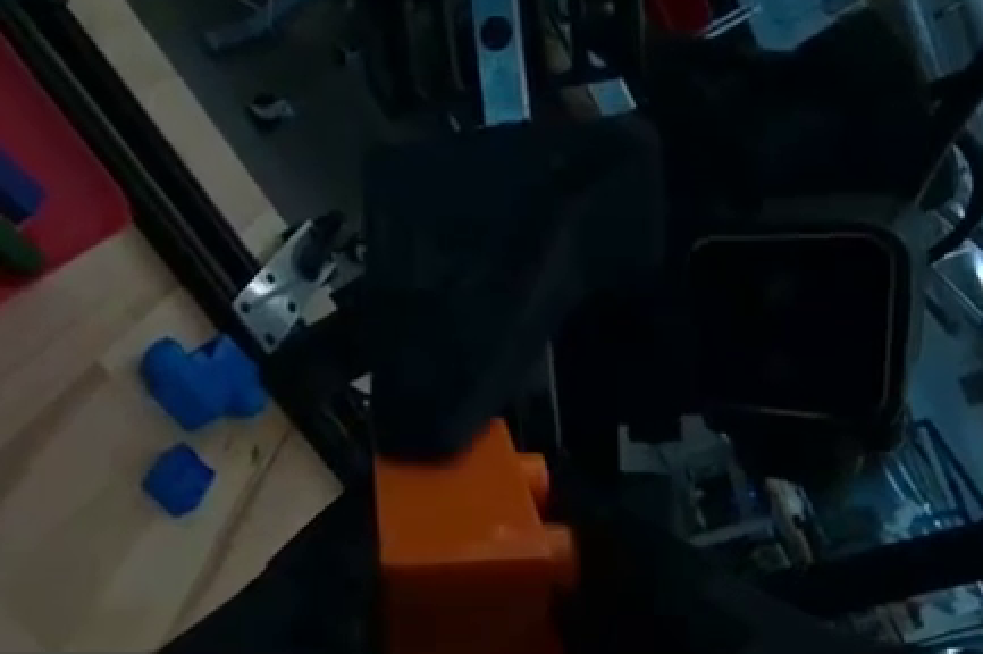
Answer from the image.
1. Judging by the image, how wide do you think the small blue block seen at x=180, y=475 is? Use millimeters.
36 mm
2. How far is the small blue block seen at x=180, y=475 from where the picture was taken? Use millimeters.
448 mm
